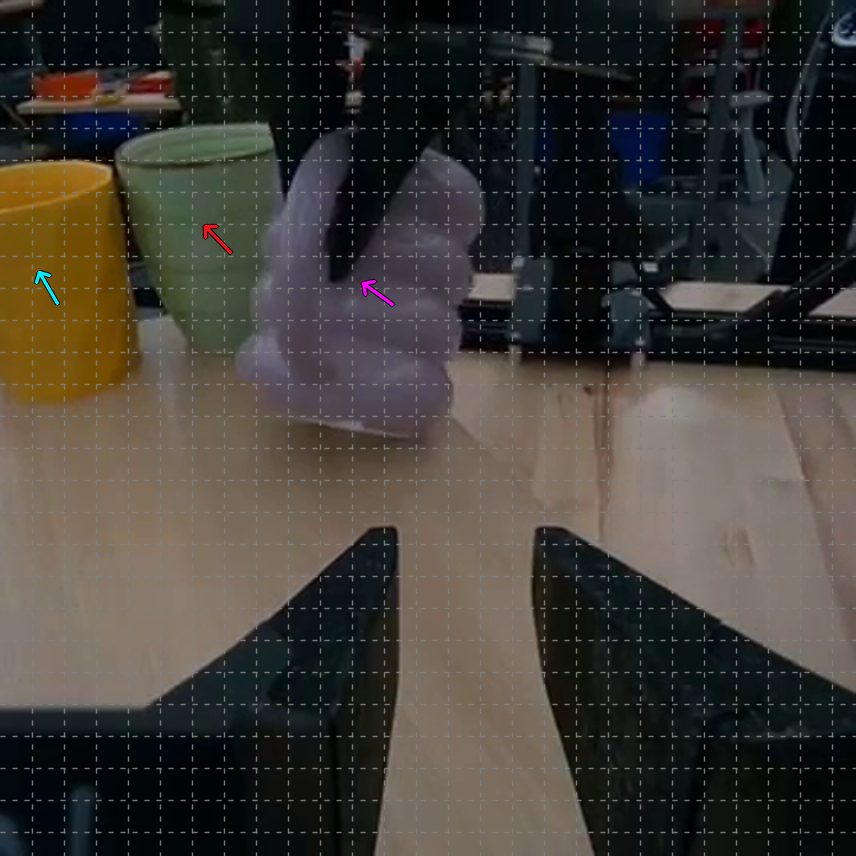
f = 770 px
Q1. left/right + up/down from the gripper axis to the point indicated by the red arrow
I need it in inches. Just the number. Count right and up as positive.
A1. [-4.2, 0.9]

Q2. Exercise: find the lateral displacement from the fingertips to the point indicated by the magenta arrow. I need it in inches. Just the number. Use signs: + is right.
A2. -1.0

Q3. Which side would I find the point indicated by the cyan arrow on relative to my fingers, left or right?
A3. left

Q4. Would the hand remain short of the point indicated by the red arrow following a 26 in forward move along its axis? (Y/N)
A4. N.

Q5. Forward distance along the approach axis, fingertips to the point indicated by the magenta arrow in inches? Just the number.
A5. 6.7

